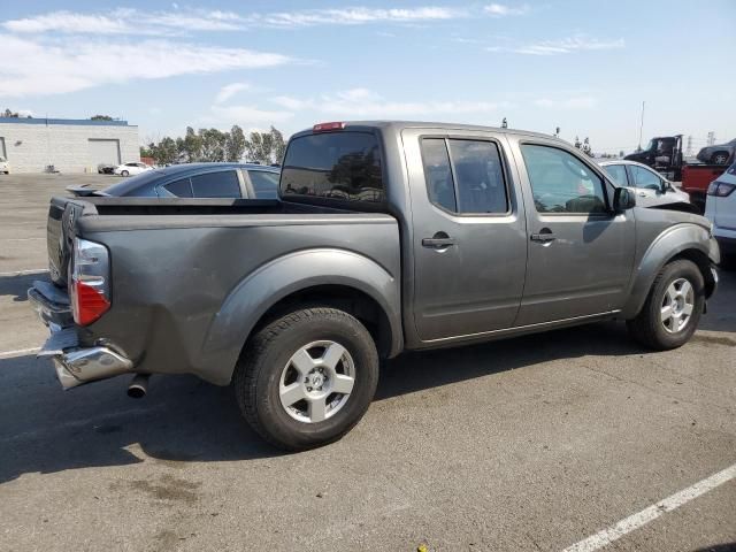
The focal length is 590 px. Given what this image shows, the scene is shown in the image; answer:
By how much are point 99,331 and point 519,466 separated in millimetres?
2390

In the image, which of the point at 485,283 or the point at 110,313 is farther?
the point at 485,283

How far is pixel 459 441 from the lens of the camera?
365 centimetres

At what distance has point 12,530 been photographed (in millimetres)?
2727

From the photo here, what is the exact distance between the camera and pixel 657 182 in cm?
1095

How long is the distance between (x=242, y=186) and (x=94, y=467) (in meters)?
4.28

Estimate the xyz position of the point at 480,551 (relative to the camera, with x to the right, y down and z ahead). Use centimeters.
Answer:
(50, 122, 261)

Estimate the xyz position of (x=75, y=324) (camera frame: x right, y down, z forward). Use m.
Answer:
(-1.57, 0.26, 3.16)

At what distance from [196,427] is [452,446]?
1.66 metres

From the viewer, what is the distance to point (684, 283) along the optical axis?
17.4 ft

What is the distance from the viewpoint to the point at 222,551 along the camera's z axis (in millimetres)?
2602

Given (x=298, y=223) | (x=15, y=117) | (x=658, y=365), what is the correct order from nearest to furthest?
(x=298, y=223) → (x=658, y=365) → (x=15, y=117)

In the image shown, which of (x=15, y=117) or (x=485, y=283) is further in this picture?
(x=15, y=117)

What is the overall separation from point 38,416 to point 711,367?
5206mm

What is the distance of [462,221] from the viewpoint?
13.0ft

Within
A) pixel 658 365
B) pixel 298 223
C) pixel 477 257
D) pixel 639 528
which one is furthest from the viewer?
pixel 658 365

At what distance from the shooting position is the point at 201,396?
4.33m

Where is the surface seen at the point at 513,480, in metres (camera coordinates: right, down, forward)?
(0.79, 1.11, 3.21)

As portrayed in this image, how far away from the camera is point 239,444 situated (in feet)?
11.8

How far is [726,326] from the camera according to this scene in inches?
245

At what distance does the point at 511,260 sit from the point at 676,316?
2159 mm

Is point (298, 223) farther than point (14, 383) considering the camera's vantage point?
No

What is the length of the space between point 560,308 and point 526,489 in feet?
5.93
